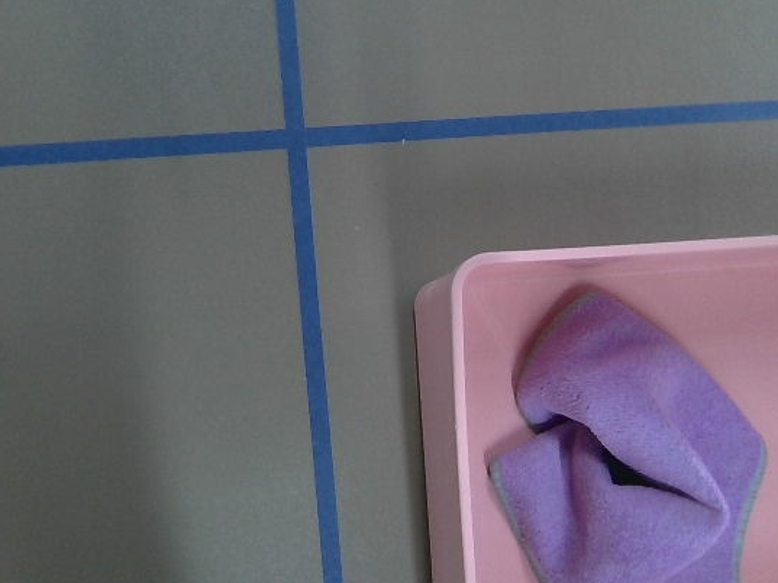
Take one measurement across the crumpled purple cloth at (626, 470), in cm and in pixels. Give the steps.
Real span ≈ 13.6 cm
Edges: (512, 528), (741, 413)
Span in the image = √((741 − 512)² + (528 − 413)²) = 256 px
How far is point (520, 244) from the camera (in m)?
0.36
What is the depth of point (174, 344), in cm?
34.2
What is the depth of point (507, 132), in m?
0.36
